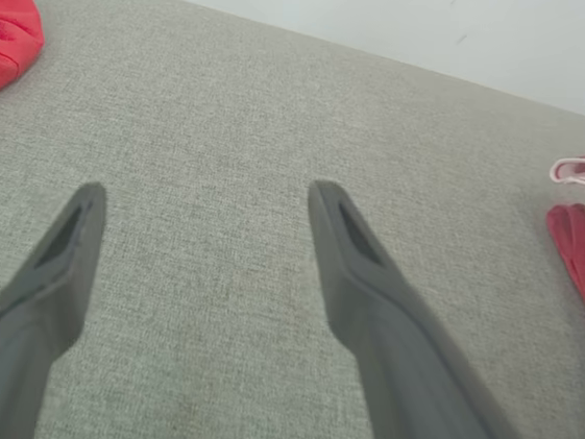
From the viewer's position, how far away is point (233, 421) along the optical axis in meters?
0.18

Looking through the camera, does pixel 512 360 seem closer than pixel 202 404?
No

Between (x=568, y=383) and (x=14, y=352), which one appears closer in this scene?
(x=14, y=352)

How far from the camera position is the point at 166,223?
0.22 m

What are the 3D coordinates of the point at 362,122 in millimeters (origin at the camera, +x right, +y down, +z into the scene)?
(44, -63, 333)

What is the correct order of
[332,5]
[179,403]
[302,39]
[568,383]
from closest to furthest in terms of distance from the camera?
[179,403], [568,383], [302,39], [332,5]

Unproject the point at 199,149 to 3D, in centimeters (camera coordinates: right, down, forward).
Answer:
(-4.8, -3.7, 25.8)

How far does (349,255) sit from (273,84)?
0.874ft

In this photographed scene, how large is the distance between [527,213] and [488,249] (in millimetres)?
53

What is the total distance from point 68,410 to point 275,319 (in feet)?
0.28

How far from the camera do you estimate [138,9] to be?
37.3 centimetres

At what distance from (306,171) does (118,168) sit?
3.90 inches

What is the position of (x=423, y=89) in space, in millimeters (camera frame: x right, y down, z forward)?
(105, -106, 426)

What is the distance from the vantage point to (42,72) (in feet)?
0.87

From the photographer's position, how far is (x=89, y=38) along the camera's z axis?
12.22 inches

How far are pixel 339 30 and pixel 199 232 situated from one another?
0.49 m

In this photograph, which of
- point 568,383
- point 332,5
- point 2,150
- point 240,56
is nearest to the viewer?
point 2,150

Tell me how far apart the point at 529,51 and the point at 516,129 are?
31.1 cm

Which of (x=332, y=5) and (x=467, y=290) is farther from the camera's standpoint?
(x=332, y=5)

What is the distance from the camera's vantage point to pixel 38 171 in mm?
213

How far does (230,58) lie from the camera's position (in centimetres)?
35.1

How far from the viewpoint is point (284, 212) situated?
0.808ft

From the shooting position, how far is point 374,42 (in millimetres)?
642
